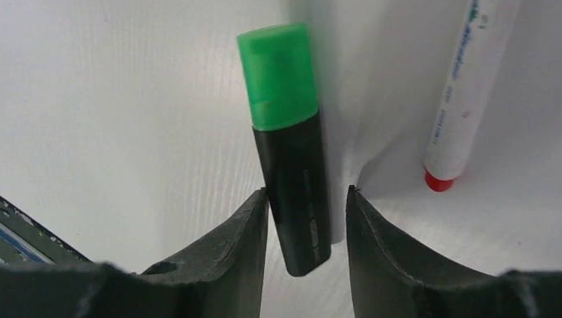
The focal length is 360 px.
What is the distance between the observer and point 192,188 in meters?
0.21

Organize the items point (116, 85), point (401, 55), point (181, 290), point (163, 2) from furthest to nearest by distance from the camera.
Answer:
point (116, 85) > point (163, 2) > point (401, 55) > point (181, 290)

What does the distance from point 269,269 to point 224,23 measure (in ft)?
0.44

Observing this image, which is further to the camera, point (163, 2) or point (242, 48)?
point (163, 2)

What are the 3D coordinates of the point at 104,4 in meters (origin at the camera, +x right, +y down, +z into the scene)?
(-0.082, -0.072, 0.173)

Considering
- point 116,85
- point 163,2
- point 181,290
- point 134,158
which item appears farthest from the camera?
point 134,158

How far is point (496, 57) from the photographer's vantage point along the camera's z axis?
0.10 m

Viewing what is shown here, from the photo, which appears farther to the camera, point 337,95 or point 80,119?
point 80,119

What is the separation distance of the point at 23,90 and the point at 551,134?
0.29 metres

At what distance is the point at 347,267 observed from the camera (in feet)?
0.57

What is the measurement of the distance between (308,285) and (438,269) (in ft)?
0.44

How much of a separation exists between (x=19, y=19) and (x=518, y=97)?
0.25m

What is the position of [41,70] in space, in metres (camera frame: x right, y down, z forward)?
(-0.143, -0.053, 0.226)

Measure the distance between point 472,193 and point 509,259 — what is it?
0.03m

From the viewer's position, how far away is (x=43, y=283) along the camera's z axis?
36 mm

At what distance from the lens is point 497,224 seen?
0.12 m

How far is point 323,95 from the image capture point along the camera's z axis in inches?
5.39

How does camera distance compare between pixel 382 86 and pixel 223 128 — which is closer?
pixel 382 86

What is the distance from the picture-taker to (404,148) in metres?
0.13

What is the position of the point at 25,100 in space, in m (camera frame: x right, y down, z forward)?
(-0.170, -0.039, 0.252)

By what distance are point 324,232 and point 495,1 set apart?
105mm

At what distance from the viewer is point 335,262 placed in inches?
6.97

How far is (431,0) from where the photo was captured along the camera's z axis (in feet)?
0.34
